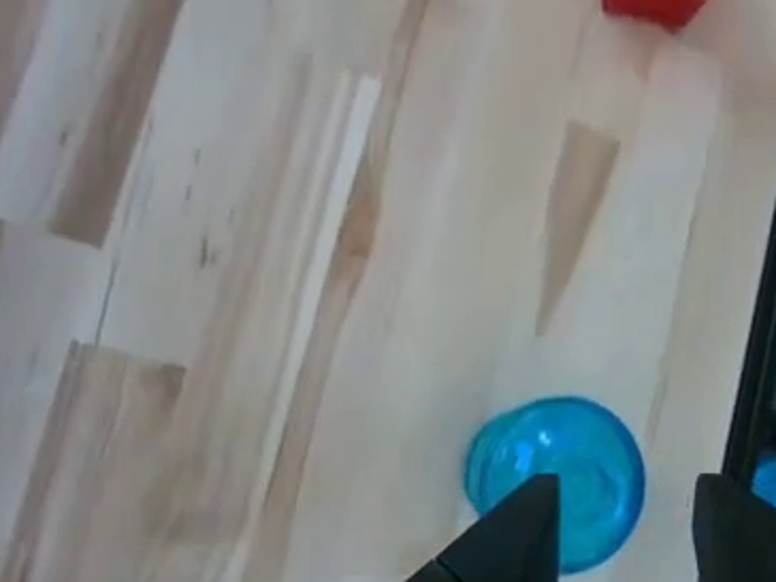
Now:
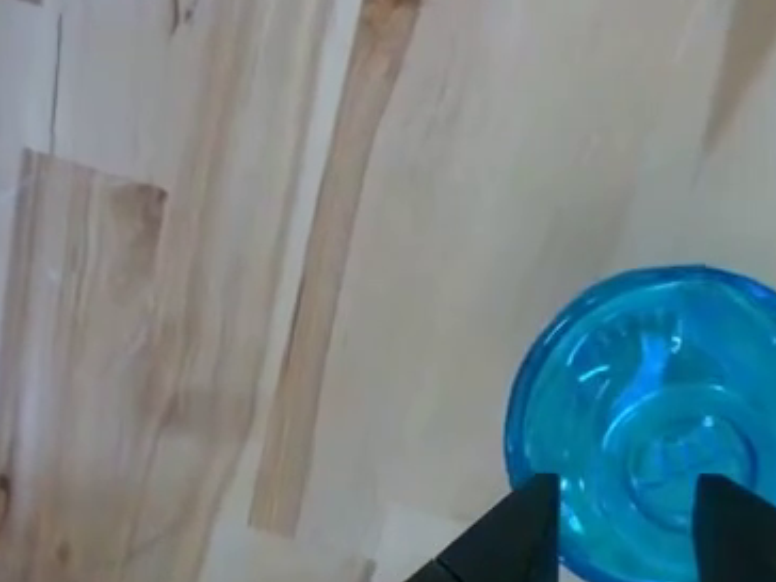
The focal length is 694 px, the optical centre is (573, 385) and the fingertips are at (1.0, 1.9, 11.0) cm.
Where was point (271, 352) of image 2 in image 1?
[260, 480]
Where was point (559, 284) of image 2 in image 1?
[458, 423]
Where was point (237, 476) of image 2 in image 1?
[227, 574]
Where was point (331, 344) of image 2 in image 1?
[304, 472]
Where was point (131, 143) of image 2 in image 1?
[162, 337]
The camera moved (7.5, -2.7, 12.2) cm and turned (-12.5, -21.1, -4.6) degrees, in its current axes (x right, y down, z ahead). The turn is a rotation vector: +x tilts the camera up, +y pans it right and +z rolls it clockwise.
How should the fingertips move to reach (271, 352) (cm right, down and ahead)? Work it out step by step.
In image 1: (260, 480)
Lens distortion: small
With the camera's turn undone = (260, 480) rotated by (12.5, 21.1, 4.6) degrees = (535, 311)
Disparity in x = 535 − 271 = 264 px
Pixels from centre = 535 − 573 = -38 px
Depth = (focal length × move right − pixels from centre × move ahead) / disparity = (694 × 7.5 − (-38) × 12.2) / 264 = (5205 − (-463.6)) / 264 = 5668.6 / 264 = 21.5 cm
Right of the camera = (x − centre x) × depth / focal length = (271 − 573) × 21.5 / 694 = -9.4 cm
Down from the camera = (y − centre y) × depth / focal length = (352 − 385) × 21.5 / 694 = -1.0 cm
Offset = (right, down, depth) − fingertips = (-9.4, -1.0, 21.5) − (1.0, 1.9, 11.0) = (-10.4, -2.9, 10.5) cm
Between the fingers? no
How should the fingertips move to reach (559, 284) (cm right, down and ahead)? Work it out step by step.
In image 1: (458, 423)
Lens distortion: small
With the camera's turn undone = (458, 423) rotated by (12.5, 21.1, 4.6) degrees = (721, 270)
Disparity in x = 721 − 559 = 162 px
Pixels from centre = 721 − 573 = 148 px
Depth = (focal length × move right − pixels from centre × move ahead) / disparity = (694 × 7.5 − 148 × 12.2) / 162 = (5205 − 1805.6) / 162 = 3399.4 / 162 = 21.0 cm
Right of the camera = (x − centre x) × depth / focal length = (559 − 573) × 21.0 / 694 = -0.4 cm
Down from the camera = (y − centre y) × depth / focal length = (284 − 385) × 21.0 / 694 = -3.1 cm
Offset = (right, down, depth) − fingertips = (-0.4, -3.1, 21.0) − (1.0, 1.9, 11.0) = (-1.4, -5.0, 10.0) cm
Between the fingers? no
